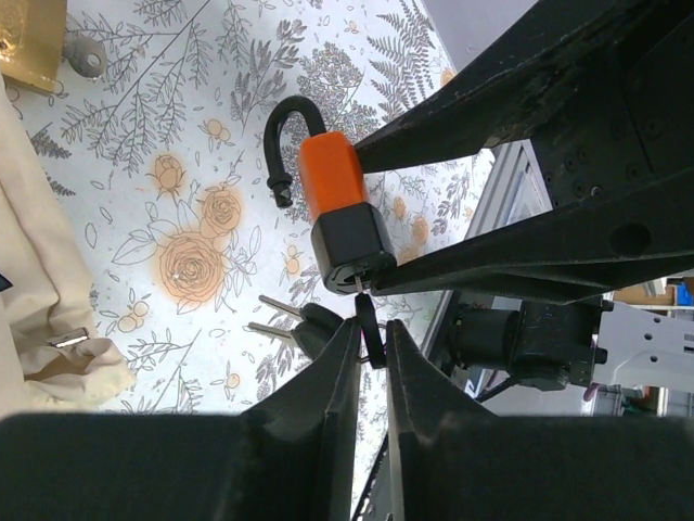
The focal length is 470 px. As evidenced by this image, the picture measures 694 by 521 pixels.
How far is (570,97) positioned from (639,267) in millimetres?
62

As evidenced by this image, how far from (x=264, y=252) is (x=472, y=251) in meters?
0.211

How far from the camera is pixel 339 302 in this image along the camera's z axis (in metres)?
0.376

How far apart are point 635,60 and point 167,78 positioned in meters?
0.244

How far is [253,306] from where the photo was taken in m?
0.316

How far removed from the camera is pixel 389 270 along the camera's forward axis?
0.478 ft

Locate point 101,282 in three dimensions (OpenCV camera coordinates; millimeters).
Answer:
(-126, 12, 249)

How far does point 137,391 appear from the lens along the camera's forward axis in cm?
25.9

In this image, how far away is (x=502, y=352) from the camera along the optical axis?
0.439 meters

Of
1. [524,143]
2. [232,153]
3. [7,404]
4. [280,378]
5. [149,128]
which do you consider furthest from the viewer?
[524,143]

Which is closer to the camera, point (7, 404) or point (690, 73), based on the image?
point (690, 73)

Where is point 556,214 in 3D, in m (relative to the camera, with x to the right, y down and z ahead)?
(0.057, -0.012, 0.123)

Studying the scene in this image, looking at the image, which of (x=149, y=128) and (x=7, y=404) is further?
(x=149, y=128)

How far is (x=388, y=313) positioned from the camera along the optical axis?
420 mm

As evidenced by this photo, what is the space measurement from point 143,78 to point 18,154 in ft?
0.292

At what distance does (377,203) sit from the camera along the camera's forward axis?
0.414 m

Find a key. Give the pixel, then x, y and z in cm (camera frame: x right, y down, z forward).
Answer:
[369, 331], at (0.7, 2.1, 13.8)

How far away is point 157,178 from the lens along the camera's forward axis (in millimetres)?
272
